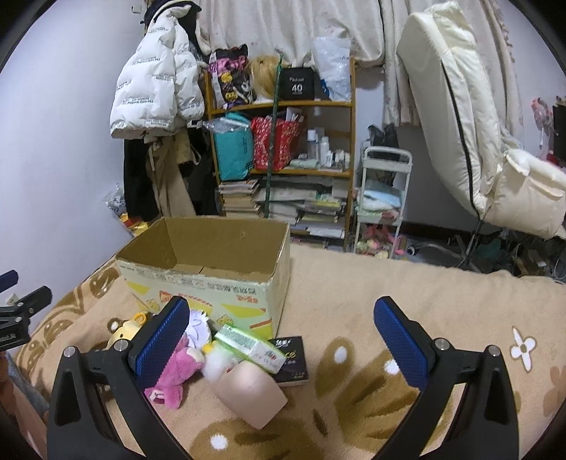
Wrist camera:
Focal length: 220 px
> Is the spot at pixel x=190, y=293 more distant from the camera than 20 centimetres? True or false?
true
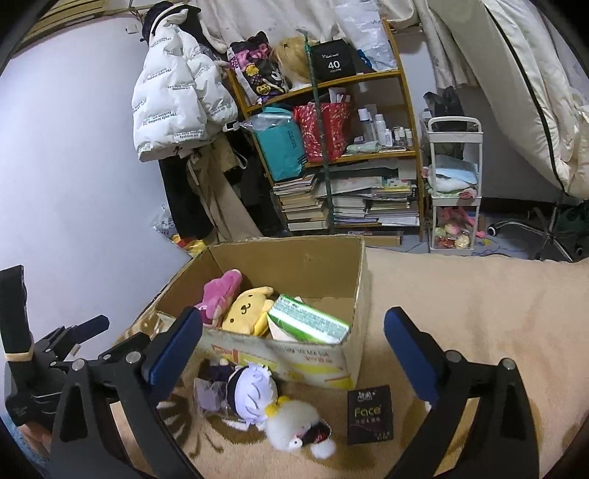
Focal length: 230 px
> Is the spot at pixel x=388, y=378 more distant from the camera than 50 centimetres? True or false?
false
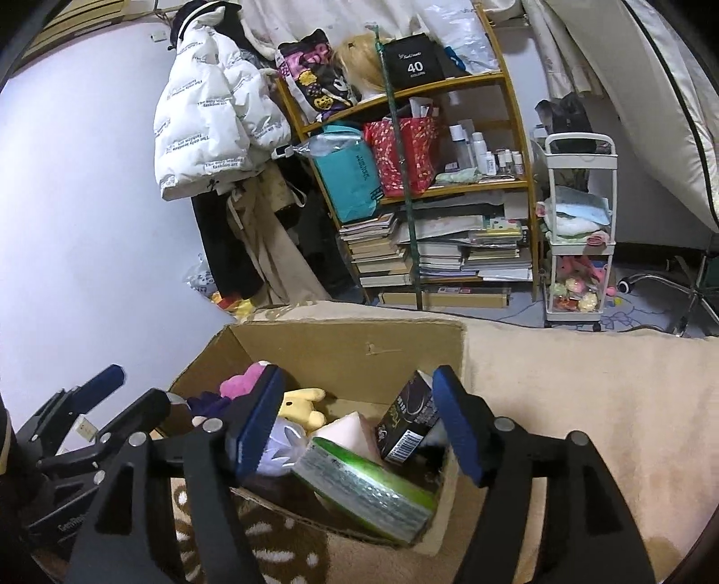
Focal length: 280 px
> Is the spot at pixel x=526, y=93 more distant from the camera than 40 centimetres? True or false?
true
